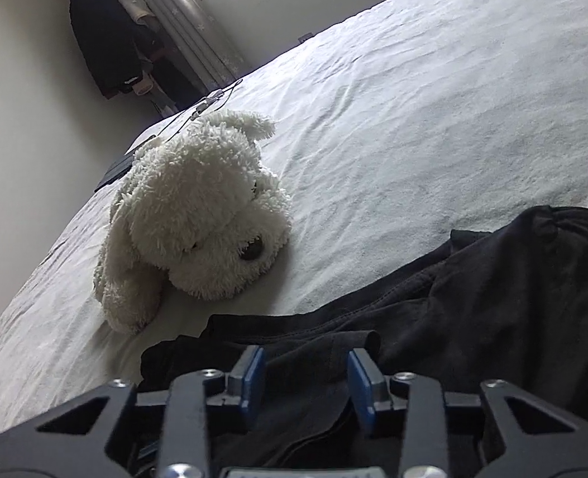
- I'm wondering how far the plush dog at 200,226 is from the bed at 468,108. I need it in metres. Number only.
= 0.240
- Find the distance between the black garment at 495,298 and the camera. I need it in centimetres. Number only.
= 15.5
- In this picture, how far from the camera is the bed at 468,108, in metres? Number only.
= 0.319
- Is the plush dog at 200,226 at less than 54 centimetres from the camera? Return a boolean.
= True
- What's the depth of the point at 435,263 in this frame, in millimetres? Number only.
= 214
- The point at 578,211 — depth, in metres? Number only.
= 0.151
